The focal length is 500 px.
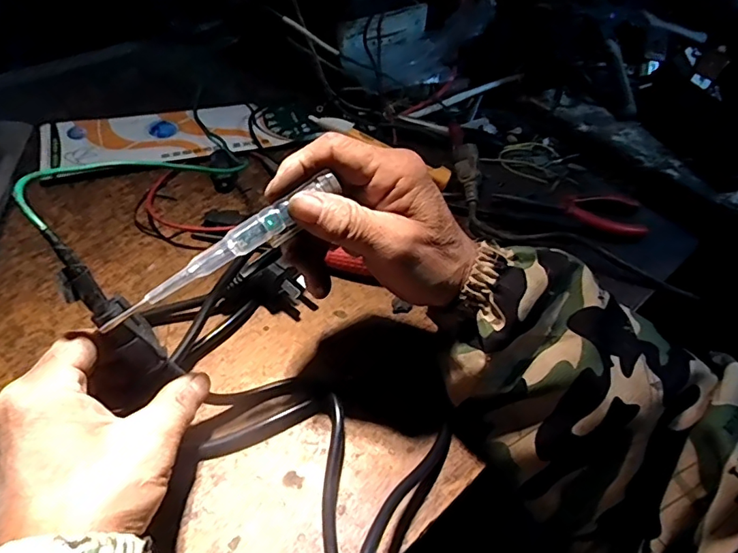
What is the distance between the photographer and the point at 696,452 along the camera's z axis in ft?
0.963

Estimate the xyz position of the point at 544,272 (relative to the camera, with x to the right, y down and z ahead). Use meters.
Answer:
(0.102, -0.002, 0.287)

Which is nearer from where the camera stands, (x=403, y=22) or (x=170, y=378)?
(x=170, y=378)

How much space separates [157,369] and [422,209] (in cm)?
17.3

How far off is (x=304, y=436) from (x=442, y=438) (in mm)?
90

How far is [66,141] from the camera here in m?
0.493

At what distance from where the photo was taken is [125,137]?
1.658 feet

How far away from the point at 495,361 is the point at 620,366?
0.257ft

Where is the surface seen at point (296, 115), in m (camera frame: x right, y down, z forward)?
(-0.078, -0.174, 0.548)

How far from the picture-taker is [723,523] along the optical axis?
277 millimetres

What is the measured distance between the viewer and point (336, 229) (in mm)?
269

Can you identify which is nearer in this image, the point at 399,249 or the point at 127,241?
the point at 399,249

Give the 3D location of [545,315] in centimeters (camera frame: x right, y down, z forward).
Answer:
(10.5, 2.3, 29.2)

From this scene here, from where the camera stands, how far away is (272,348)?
0.369m

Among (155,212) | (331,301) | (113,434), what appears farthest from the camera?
(155,212)

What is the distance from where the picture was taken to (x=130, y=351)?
0.279 metres

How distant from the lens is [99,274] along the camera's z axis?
39.7 cm

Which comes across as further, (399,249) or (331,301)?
(331,301)

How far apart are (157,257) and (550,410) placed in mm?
316

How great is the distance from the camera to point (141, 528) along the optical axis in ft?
0.780

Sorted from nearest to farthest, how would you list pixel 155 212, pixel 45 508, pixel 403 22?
pixel 45 508, pixel 155 212, pixel 403 22

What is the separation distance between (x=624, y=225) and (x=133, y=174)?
0.462 metres

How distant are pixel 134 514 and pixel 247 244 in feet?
0.448
